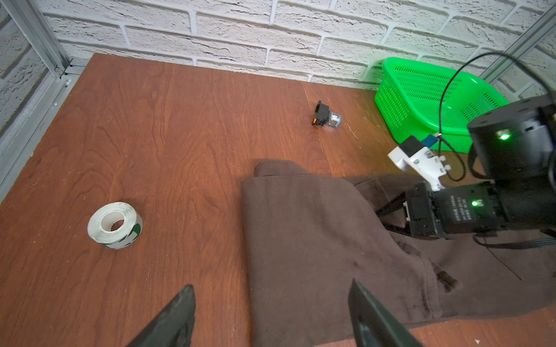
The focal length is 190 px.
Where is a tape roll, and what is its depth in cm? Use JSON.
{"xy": [114, 212], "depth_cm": 26.5}
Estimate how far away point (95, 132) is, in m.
0.350
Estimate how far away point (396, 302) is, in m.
0.285
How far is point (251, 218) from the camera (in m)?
0.305
